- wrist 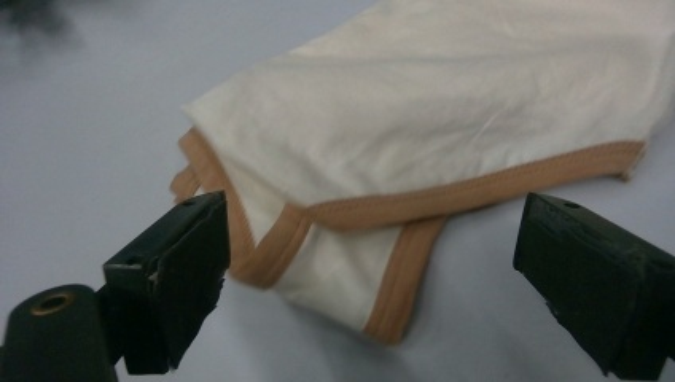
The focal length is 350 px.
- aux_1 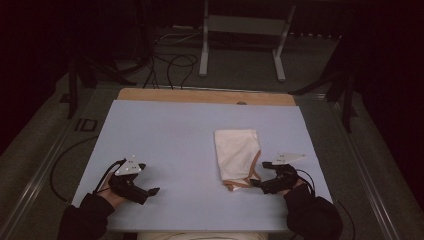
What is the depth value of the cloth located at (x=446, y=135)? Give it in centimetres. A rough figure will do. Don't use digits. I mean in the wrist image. sixteen centimetres
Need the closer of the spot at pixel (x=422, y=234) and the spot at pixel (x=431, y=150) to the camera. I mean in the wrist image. the spot at pixel (x=422, y=234)
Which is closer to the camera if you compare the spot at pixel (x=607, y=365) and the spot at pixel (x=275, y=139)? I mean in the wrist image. the spot at pixel (x=607, y=365)
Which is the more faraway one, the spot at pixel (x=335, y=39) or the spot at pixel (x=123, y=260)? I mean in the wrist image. the spot at pixel (x=335, y=39)
